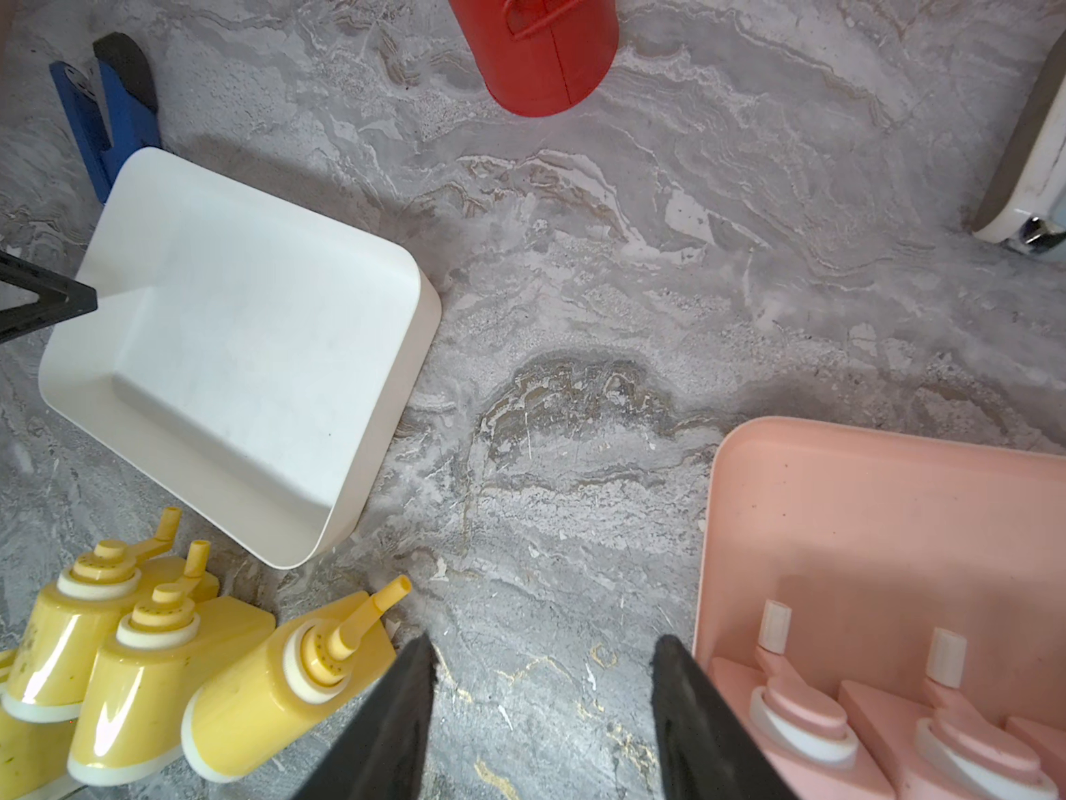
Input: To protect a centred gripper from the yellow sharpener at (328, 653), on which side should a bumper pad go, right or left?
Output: Left.
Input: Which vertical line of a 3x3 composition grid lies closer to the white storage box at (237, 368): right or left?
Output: Left.
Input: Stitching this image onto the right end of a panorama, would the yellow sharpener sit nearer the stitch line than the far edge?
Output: Yes.
